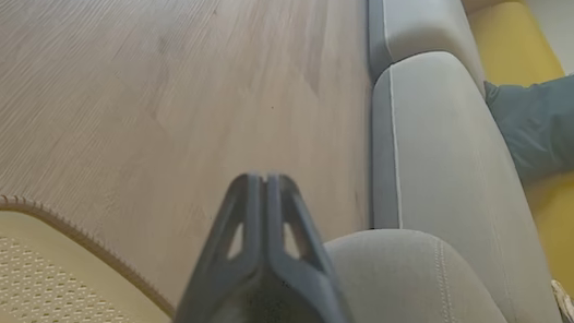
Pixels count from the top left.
viewer distance to the spot at pixel x=164, y=130 ... 0.8 m
the spot at pixel x=537, y=104 distance from viewpoint ... 1.9 m
sensor-to-spot at pixel x=296, y=73 distance ... 1.4 m
shallower of the spot at pixel x=509, y=176 and the spot at pixel x=87, y=64 ... the spot at pixel x=87, y=64
shallower of the spot at pixel x=186, y=151 and the spot at pixel x=254, y=62 ... the spot at pixel x=186, y=151
3D dist the spot at pixel x=509, y=176 to the spot at pixel x=186, y=151 ... 1.1 m
